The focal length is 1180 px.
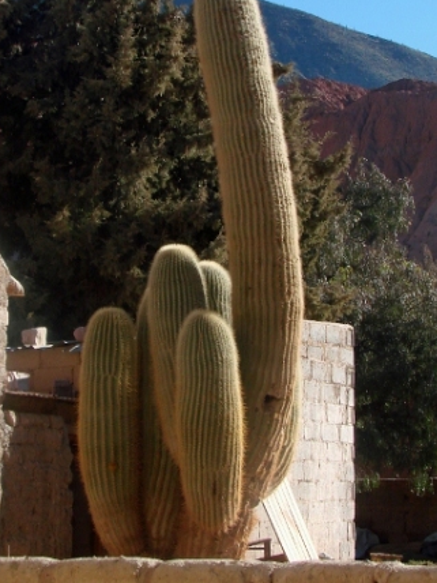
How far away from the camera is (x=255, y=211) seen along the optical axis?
7401mm

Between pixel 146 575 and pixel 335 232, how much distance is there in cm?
1671

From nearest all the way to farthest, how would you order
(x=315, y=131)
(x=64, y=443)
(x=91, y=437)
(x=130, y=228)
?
(x=91, y=437)
(x=64, y=443)
(x=130, y=228)
(x=315, y=131)

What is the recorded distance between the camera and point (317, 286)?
667 inches

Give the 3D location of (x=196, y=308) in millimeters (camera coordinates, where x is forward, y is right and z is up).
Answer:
(7284, -134, -104)

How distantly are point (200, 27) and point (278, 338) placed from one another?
7.23 ft

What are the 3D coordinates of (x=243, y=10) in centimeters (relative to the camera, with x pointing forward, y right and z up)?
(784, 16, 188)

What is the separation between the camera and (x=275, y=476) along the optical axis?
24.3ft

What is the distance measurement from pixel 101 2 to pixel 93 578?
13508mm

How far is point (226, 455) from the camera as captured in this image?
22.1ft

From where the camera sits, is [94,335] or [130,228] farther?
[130,228]

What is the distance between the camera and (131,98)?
16.3m

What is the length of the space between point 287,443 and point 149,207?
8.38 m

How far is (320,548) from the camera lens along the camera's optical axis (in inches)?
418

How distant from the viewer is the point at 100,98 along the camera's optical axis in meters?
16.1

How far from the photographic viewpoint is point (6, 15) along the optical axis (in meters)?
16.1

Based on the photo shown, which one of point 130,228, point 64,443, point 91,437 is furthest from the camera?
point 130,228

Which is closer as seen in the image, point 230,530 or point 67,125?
point 230,530

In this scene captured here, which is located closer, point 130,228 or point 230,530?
point 230,530

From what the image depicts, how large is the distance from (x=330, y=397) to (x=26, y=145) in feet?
23.6

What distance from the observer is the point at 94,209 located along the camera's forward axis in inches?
606

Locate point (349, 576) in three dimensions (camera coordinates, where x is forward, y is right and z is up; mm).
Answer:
(3573, 390, -850)

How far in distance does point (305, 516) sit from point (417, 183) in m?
39.8
